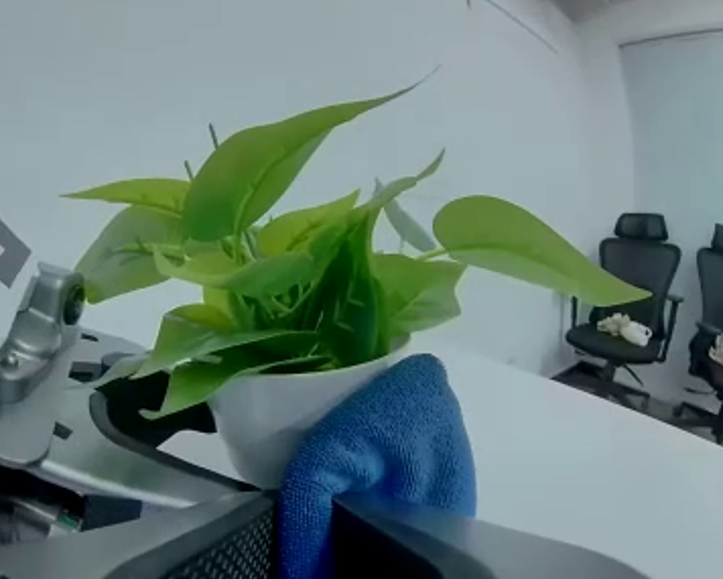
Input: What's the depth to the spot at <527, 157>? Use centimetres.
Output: The camera is 138.1 cm from the spot at <527, 157>.
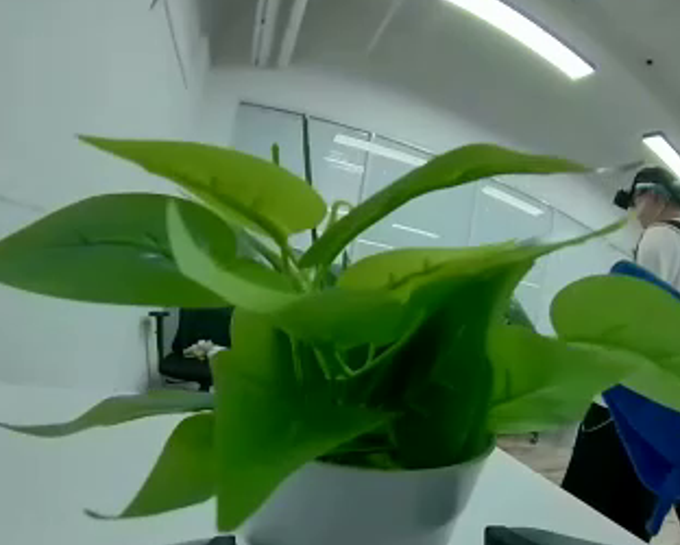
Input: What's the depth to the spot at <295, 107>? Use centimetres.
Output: The camera is 257.6 cm from the spot at <295, 107>.
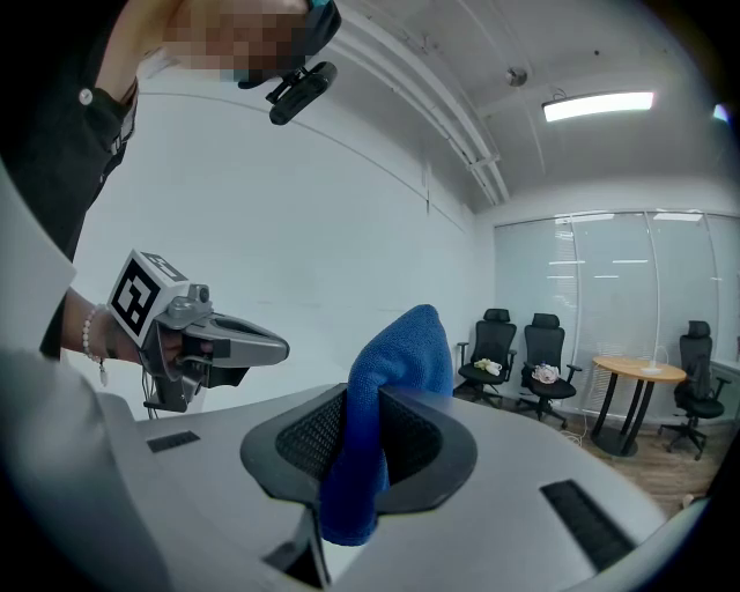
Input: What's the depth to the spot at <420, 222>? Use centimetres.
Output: The camera is 140.6 cm from the spot at <420, 222>.
